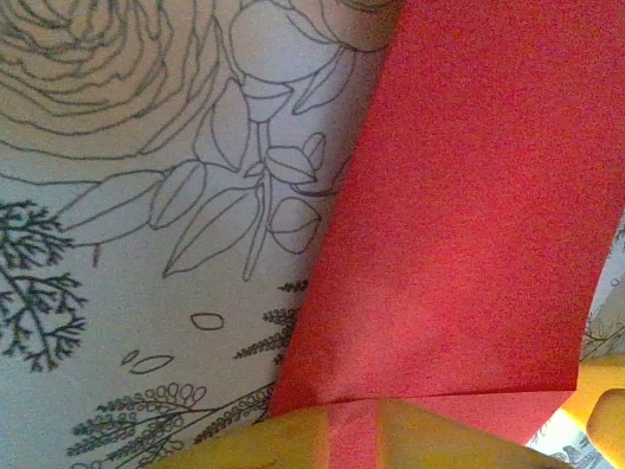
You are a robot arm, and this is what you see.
Point (509, 204) sits 9.6 cm from the camera.
Point (461, 46) sits 7.9 cm from the camera.
Point (185, 204) sits 6.7 cm from the camera.
Point (622, 331) sits 15.3 cm from the camera.
